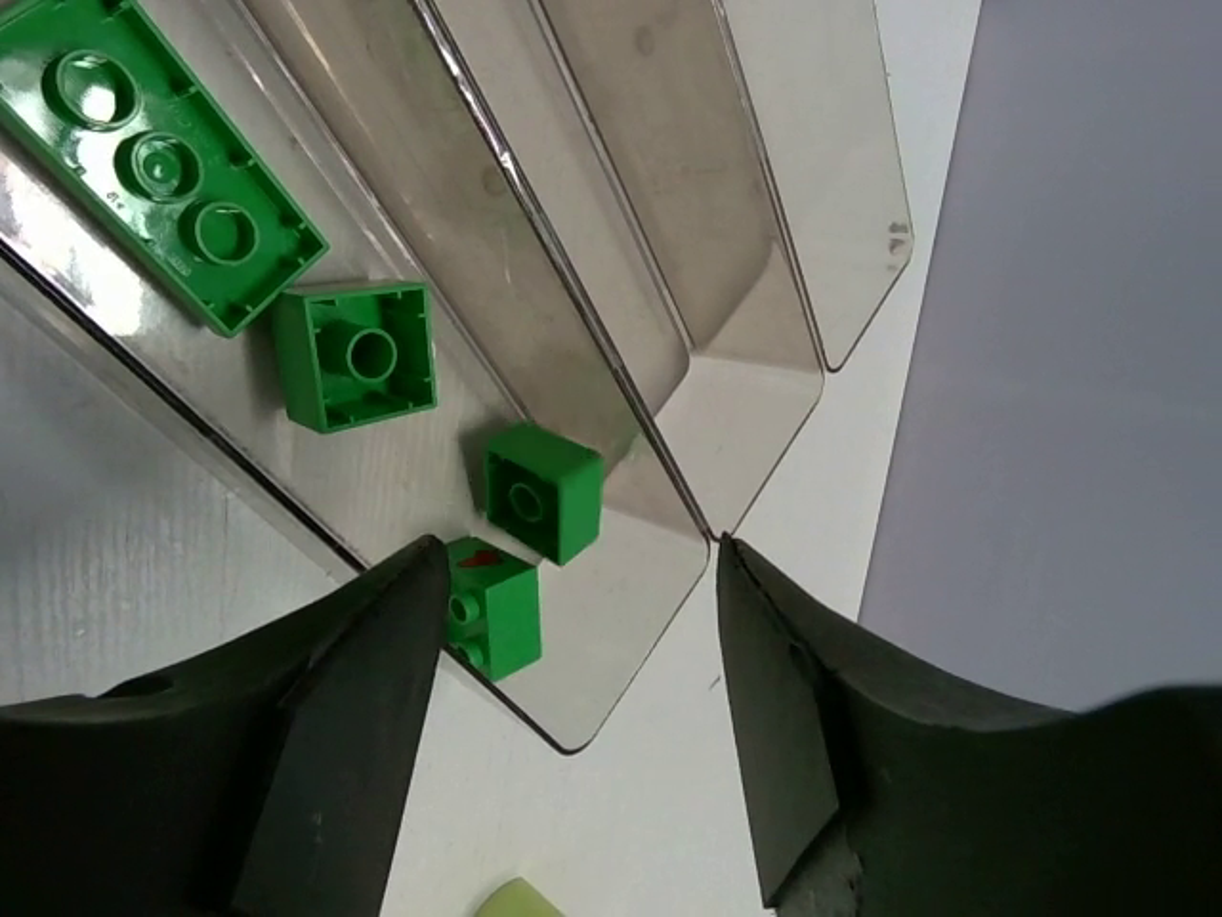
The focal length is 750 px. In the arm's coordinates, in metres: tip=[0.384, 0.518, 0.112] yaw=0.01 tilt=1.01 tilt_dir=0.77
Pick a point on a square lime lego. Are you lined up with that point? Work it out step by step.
Square lime lego: pixel (354, 344)
Going straight down, the gripper lands at: (351, 474)
Error right in the picture: about -0.005 m
Error up in the picture: about 0.036 m
Picture right, in the arm's axes = (cos(yaw), sin(yaw)) = (cos(0.01), sin(0.01)) = (1.000, 0.010)
Picture up, in the arm's axes = (-sin(yaw), cos(yaw)) = (-0.010, 1.000)
Move = error right * picture right + error up * picture up = -0.005 * (1.000, 0.010) + 0.036 * (-0.010, 1.000) = (-0.005, 0.036) m
New position = tip + move = (0.384, 0.518) + (-0.005, 0.036) = (0.379, 0.554) m
Length of the move = sqrt((-0.005)^2 + 0.036^2) = 0.036 m
Lined up (within 0.02 m)? 0.036 >= 0.02, so no
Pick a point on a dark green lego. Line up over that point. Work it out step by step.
Dark green lego: pixel (545, 478)
Going straight down, the gripper lands at: (351, 474)
Error right in the picture: about 0.037 m
Error up in the picture: about -0.002 m
Picture right, in the arm's axes = (cos(yaw), sin(yaw)) = (cos(0.01), sin(0.01)) = (1.000, 0.010)
Picture up, in the arm's axes = (-sin(yaw), cos(yaw)) = (-0.010, 1.000)
Move = error right * picture right + error up * picture up = 0.037 * (1.000, 0.010) + (-0.002) * (-0.010, 1.000) = (0.037, -0.002) m
New position = tip + move = (0.384, 0.518) + (0.037, -0.002) = (0.421, 0.516) m
Length of the move = sqrt(0.037^2 + (-0.002)^2) = 0.037 m
Lined up before the move (within 0.02 m)? 0.037 >= 0.02, so no
